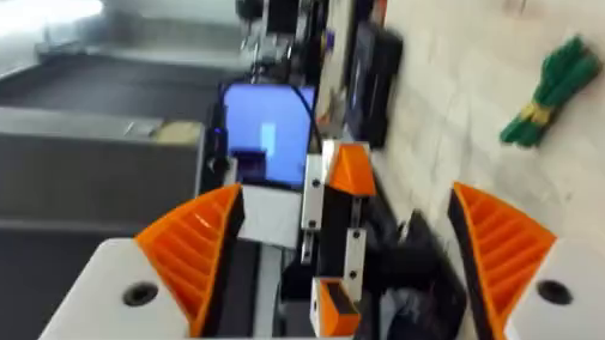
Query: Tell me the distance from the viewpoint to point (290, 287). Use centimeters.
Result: About 49.6cm.
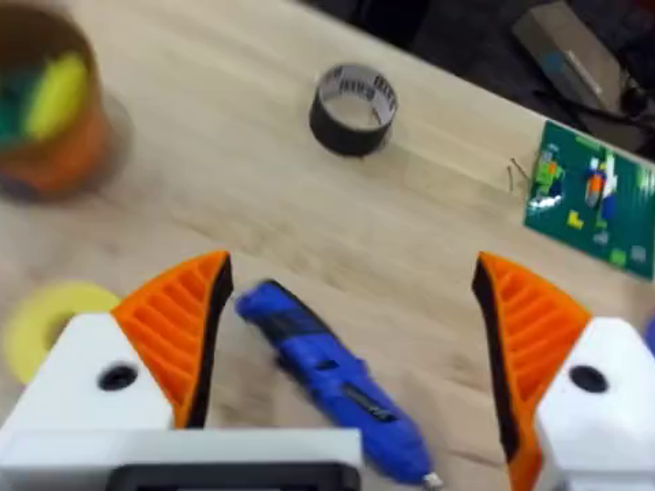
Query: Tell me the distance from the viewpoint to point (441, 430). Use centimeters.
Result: About 44.4cm.
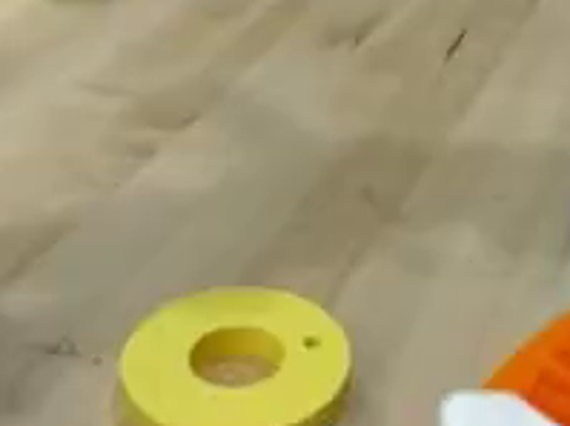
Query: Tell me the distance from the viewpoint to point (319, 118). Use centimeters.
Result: About 60.4cm.
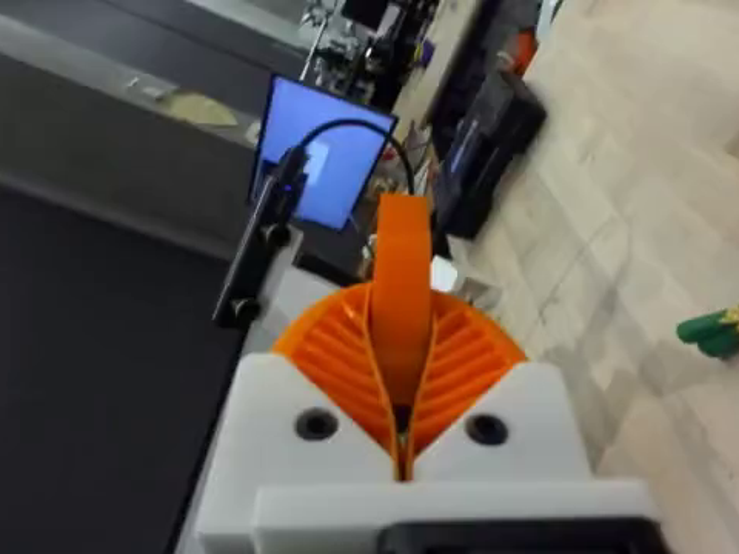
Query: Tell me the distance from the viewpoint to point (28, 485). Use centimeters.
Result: About 206.3cm.
